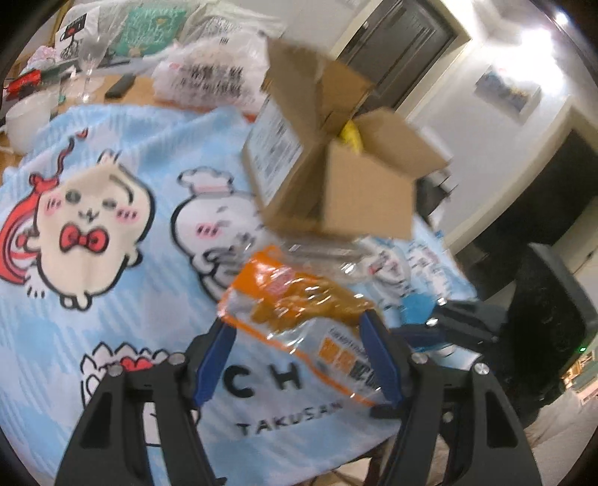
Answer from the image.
Operator: Estimate how far from the lens pixel [407, 75] is.
Robot: ~1554 millimeters
Operator: what depth is pixel [163, 141] at
Robot: ~212 millimeters
Operator: Find the depth of pixel [199, 120].
Robot: ~264 millimeters
Operator: Depth to pixel [413, 165], please.
Robot: ~245 millimeters
